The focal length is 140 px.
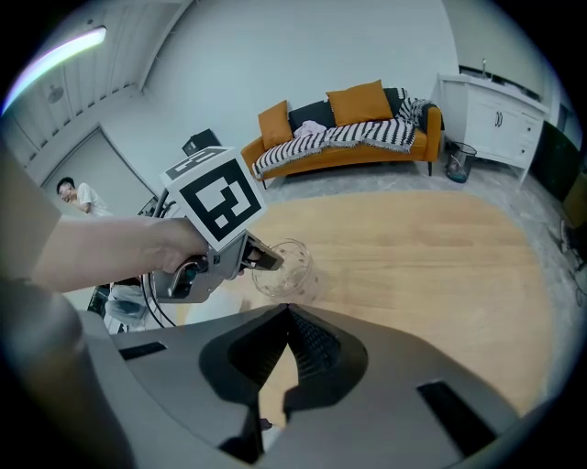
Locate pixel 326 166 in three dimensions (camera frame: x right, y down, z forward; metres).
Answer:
(0.307, -0.612, 1.079)

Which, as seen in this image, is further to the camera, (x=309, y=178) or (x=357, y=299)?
(x=309, y=178)

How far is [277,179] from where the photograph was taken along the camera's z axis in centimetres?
167.9

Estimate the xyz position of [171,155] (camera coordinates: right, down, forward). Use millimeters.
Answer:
(-2171, -1522, 1843)

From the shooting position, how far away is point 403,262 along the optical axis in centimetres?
19.7

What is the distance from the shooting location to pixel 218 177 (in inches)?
3.79

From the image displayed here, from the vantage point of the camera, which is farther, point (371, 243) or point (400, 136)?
point (400, 136)

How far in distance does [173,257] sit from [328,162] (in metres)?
1.199

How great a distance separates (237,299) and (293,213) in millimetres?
262

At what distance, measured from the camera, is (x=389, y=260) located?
210mm

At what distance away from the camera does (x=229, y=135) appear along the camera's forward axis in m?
1.678

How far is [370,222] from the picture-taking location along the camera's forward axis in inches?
10.71

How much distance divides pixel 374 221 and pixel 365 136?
0.904 metres

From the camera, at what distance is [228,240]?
11.4cm

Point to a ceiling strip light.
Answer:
(77, 41)

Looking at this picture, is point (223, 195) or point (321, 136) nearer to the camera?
point (223, 195)

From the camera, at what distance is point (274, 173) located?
1305mm

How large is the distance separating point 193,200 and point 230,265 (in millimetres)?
70
